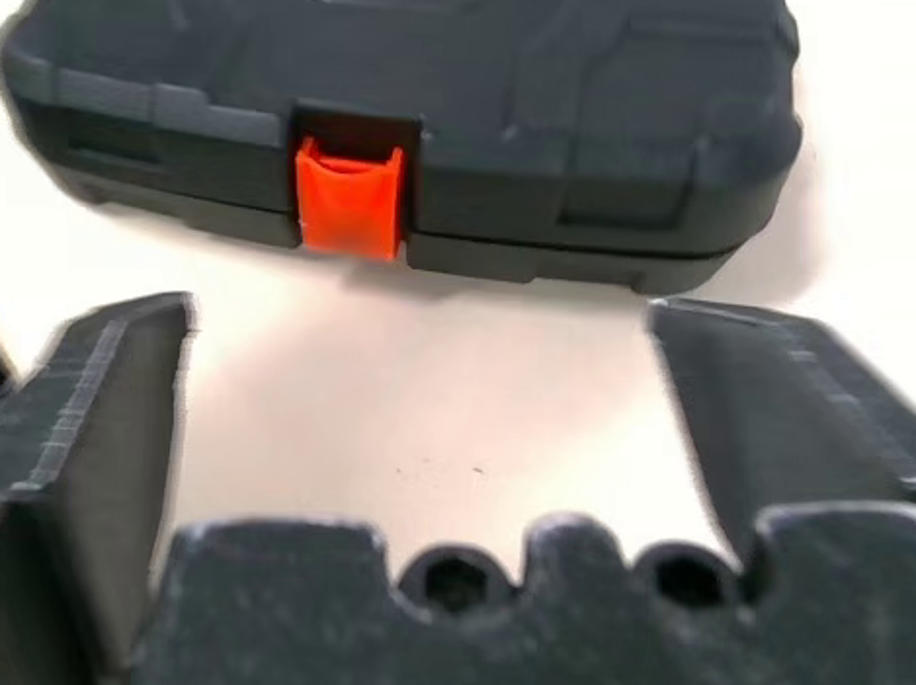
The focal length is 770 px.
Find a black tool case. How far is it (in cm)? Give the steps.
Pixel: (522, 80)
Edges: (4, 27), (791, 104)
Span in pixels = √((791 - 4)² + (104 - 27)²) = 791 px
Physical span ≈ 22.5 cm
Depth = focal length · physical span / span in pixels = 770 · 22.5 / 791 = 21.9 cm
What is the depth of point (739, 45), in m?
0.21
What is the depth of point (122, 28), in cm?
22.3
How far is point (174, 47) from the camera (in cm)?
21.7
